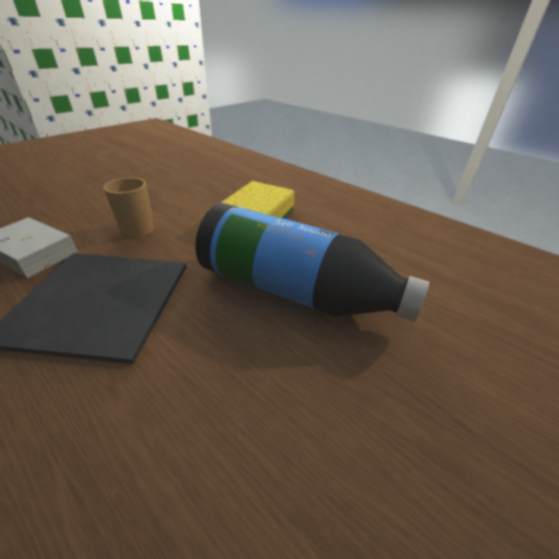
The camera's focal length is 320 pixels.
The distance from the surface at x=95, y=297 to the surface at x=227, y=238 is 11.6 cm.
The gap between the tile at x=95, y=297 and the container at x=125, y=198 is 4.1 cm.
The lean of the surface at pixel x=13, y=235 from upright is 90°.
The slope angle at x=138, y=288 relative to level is 0°.
